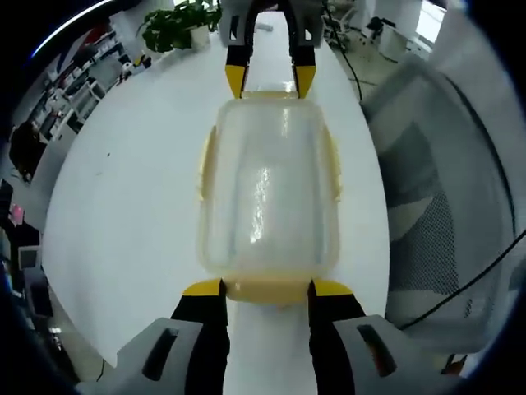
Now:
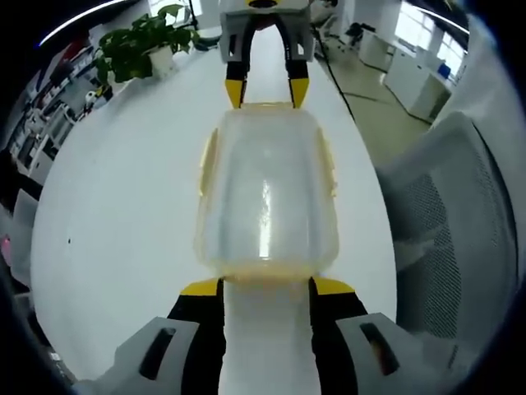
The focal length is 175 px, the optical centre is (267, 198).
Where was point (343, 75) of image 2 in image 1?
[360, 65]
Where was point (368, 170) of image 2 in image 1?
[352, 101]
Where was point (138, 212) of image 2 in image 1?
[184, 118]
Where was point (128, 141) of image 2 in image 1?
[174, 86]
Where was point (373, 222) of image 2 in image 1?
[354, 126]
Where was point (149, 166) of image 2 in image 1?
[195, 95]
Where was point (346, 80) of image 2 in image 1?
[363, 69]
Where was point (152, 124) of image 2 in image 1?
[195, 76]
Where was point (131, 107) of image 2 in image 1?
[173, 69]
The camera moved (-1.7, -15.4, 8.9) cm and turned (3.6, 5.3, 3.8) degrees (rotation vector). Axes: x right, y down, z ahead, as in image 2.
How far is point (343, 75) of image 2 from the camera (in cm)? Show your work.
Match in image 1: (360, 65)
Lens distortion: too large to triangulate
Depth ~ 182.7 cm
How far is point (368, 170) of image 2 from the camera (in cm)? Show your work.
Match in image 1: (352, 101)
Lens distortion: too large to triangulate
Depth ~ 23.3 cm
